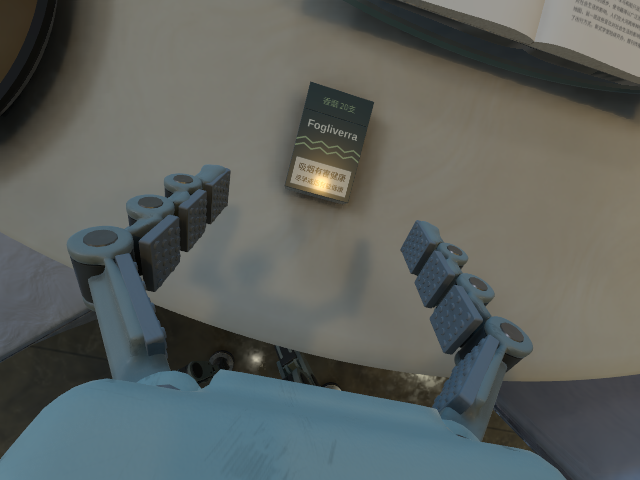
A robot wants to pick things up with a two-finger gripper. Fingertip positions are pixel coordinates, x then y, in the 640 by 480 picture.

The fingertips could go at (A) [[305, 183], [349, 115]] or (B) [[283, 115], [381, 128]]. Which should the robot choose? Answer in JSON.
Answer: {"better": "B", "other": "too_narrow"}

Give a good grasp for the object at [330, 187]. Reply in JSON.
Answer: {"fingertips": [[284, 136], [367, 161]]}

